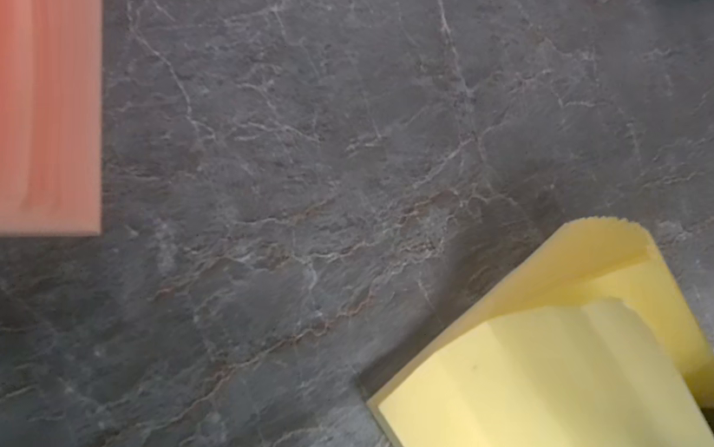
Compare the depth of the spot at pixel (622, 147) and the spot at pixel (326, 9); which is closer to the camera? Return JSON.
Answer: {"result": "spot at pixel (326, 9)"}
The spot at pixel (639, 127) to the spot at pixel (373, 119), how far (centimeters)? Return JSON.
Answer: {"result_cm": 9}
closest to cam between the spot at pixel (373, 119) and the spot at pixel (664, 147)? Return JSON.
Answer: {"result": "spot at pixel (373, 119)"}
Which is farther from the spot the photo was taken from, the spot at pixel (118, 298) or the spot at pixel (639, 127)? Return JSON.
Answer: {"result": "spot at pixel (639, 127)"}
